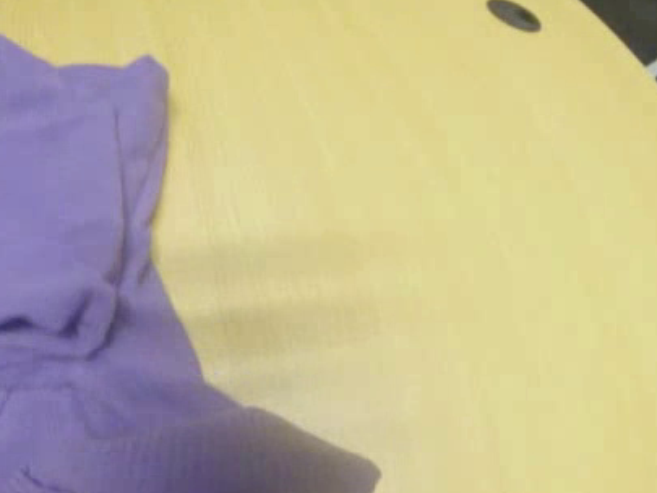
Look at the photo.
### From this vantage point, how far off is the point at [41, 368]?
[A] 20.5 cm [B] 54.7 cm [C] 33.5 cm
A

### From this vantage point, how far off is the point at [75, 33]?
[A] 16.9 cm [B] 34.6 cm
B

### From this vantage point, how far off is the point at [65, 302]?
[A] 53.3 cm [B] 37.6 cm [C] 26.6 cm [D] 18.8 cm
D

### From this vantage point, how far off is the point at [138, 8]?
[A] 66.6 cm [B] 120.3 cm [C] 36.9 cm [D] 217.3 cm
C

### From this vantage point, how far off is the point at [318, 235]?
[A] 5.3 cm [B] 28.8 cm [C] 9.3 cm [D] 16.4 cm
B

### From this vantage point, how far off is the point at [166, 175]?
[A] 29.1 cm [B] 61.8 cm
A

